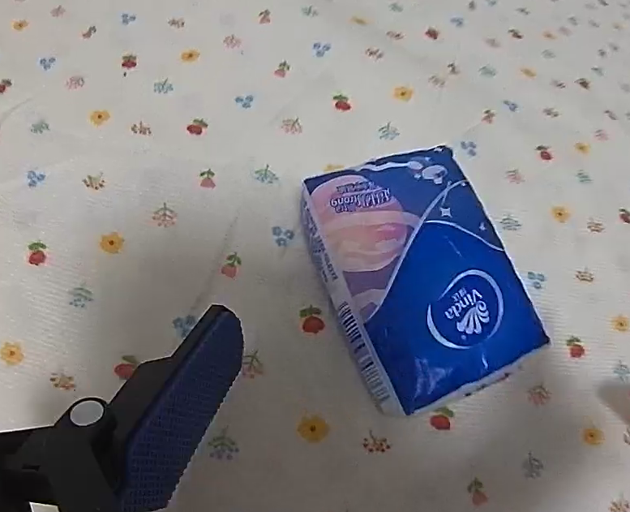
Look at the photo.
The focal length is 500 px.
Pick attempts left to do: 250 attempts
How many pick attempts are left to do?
There are 250 attempts left to do.
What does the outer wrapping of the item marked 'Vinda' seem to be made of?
Thin, shiny plastic
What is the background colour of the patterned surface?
The background of the surface is white or off-white.
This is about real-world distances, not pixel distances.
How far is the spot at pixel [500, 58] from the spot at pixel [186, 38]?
~15.0 centimeters
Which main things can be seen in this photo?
A Vinda tissue pack, a flowered cloth and part of a gripper can be seen.
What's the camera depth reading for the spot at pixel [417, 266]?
~13.4 centimeters
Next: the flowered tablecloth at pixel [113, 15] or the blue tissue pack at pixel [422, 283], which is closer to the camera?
The blue tissue pack
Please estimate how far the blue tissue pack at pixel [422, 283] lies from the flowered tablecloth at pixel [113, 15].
~17.2 centimeters
